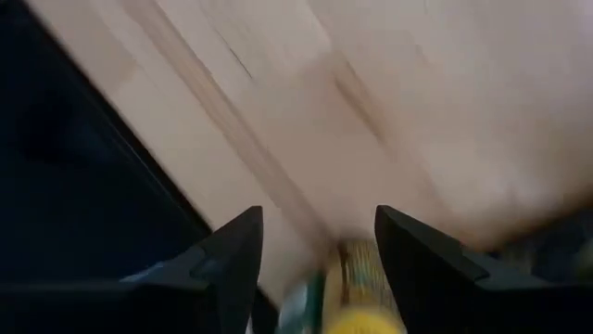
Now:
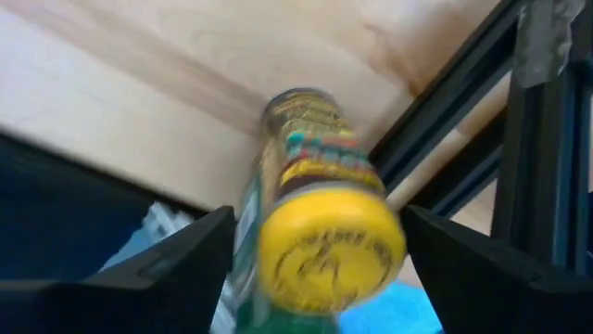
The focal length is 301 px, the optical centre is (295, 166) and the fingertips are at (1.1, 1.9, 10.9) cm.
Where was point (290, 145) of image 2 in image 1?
[357, 281]
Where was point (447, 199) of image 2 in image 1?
out of view
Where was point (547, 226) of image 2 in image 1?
out of view
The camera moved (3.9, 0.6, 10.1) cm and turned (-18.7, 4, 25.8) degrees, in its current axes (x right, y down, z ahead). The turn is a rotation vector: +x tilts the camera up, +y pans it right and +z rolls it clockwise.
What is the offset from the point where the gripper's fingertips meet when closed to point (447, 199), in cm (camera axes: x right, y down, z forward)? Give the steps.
Match in image 1: out of view, so can't triangulate
Depth ~ 20.2 cm
Right of the camera = (x - centre x) * depth / focal length = (447 - 295) * 20.2 / 301 = 10.2 cm
Down from the camera = (y - centre y) * depth / focal length = (199 - 166) * 20.2 / 301 = 2.2 cm
Offset = (right, down, depth) - fingertips = (10.2, 2.2, 20.2) - (1.1, 1.9, 10.9) = (9.1, 0.3, 9.3) cm
Would the fingertips close on that exact spot? no
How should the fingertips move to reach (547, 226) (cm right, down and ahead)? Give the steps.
Match in image 1: out of view, so can't triangulate
Depth ~ 9.3 cm
Right of the camera = (x - centre x) * depth / focal length = (547 - 295) * 9.3 / 301 = 7.8 cm
Down from the camera = (y - centre y) * depth / focal length = (226 - 166) * 9.3 / 301 = 1.9 cm
Offset = (right, down, depth) - fingertips = (7.8, 1.9, 9.3) - (1.1, 1.9, 10.9) = (6.7, 0.0, -1.6) cm
Would the fingertips close on that exact spot? no
